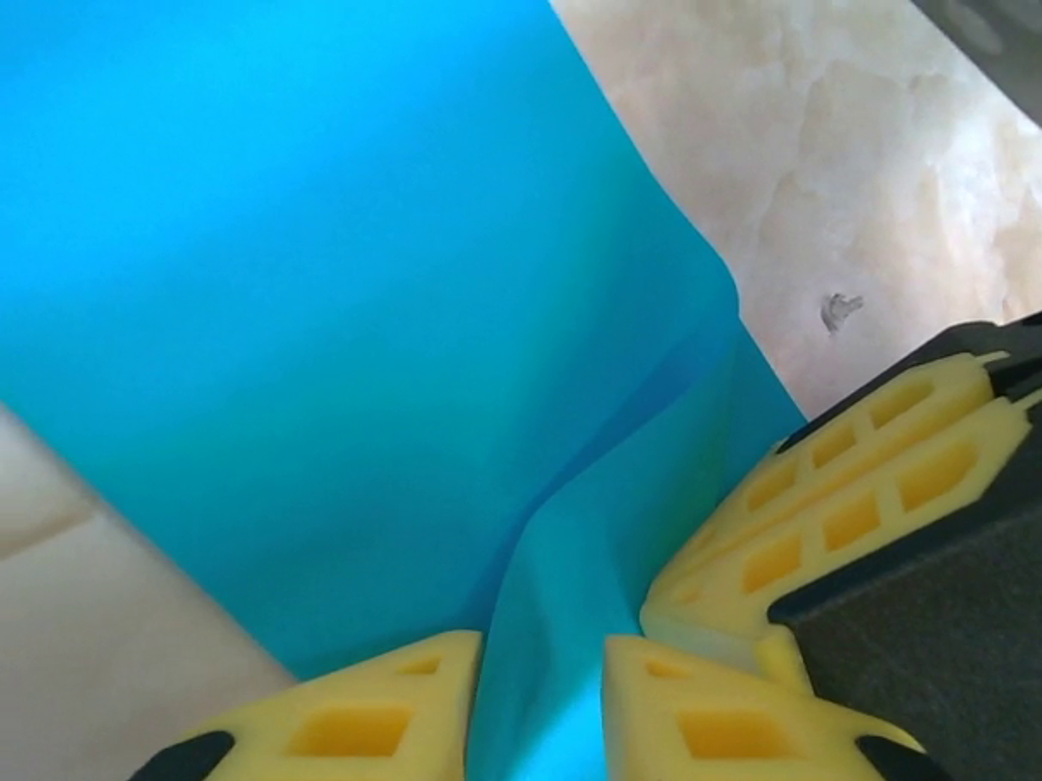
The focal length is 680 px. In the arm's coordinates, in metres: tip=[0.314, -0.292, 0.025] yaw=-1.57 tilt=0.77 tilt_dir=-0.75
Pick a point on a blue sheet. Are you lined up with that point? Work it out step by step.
Blue sheet: at (365, 313)
Spot straight below the gripper: (525, 657)
Offset right in the picture ≈ -0.024 m
Offset up in the picture ≈ 0.048 m
Picture right, in the arm's axes = (cos(yaw), sin(yaw)) = (cos(-1.57), sin(-1.57)) = (0.001, -1.000)
Picture up, in the arm's axes = (-sin(yaw), cos(yaw)) = (1.000, 0.001)
Move = offset right × picture right + offset up × picture up = -0.024 × (0.001, -1.000) + 0.048 × (1.000, 0.001) = (0.048, 0.024) m
Target = tip + move = (0.314, -0.292) + (0.048, 0.024) = (0.362, -0.268) m
Distance to move = √(0.048² + 0.024²) = 0.054 m
Lined up (within 0.02 m)? 0.054 ≥ 0.02, so no
